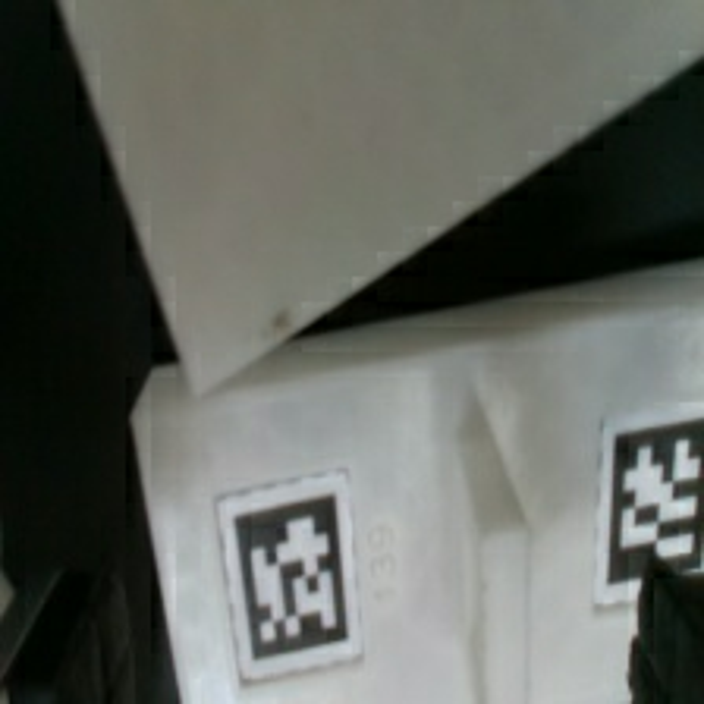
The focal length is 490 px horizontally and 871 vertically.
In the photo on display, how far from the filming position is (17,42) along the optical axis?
0.089m

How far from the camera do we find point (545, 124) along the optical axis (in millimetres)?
65

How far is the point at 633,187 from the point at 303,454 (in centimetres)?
7.2

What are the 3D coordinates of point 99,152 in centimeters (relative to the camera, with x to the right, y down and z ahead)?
(-4.8, -2.0, 9.3)

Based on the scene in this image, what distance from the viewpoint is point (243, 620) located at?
0.334ft

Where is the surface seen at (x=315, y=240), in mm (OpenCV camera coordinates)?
(-6, -8, 67)

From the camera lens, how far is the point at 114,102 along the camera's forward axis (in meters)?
0.062

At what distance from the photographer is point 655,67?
0.064m

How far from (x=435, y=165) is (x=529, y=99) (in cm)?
1.3

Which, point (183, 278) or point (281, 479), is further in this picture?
point (281, 479)

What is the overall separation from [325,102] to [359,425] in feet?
0.134

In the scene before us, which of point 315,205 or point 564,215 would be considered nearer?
point 315,205

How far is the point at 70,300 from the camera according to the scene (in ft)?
0.324

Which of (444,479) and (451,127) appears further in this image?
(444,479)

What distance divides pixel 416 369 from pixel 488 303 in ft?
0.062

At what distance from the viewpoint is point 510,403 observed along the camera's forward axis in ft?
0.312

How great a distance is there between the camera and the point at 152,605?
11.4 centimetres

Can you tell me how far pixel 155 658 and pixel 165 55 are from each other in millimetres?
86

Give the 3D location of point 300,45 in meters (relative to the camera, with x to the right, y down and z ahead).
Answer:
(-0.007, -0.021, 0.062)

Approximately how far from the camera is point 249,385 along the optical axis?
0.092 metres
